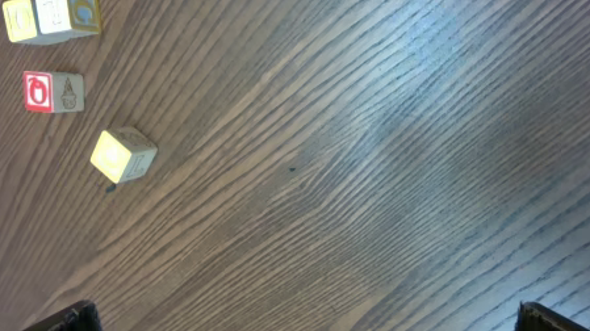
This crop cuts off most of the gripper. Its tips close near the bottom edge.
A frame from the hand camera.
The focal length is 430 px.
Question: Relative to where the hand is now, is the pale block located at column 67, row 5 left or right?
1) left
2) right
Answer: 1

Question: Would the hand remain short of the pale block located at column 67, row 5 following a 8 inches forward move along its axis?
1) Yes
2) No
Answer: 1

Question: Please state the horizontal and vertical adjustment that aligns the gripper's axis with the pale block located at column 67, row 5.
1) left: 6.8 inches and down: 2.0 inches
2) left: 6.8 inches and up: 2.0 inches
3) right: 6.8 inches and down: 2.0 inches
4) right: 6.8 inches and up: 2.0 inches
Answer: 2

